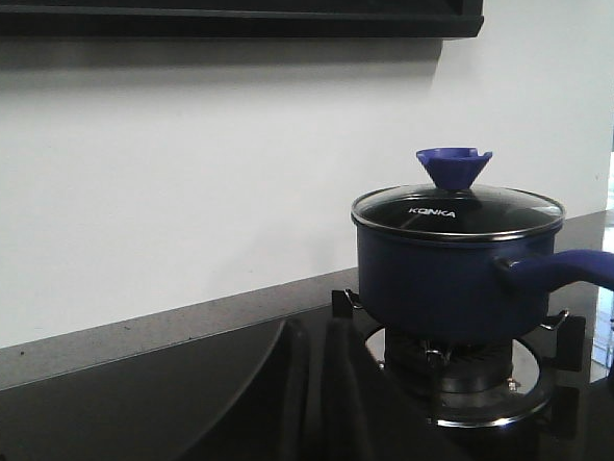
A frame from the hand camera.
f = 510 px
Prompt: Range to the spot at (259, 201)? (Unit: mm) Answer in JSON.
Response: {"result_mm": 626}

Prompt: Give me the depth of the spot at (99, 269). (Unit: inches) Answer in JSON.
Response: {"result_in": 22.3}

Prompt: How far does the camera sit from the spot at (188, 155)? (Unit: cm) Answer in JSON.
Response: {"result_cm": 57.5}

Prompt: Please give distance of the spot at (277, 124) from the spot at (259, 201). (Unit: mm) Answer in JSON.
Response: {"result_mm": 95}

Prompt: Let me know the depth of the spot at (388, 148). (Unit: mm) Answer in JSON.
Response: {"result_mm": 686}

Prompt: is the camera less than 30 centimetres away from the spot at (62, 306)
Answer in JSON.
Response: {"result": false}

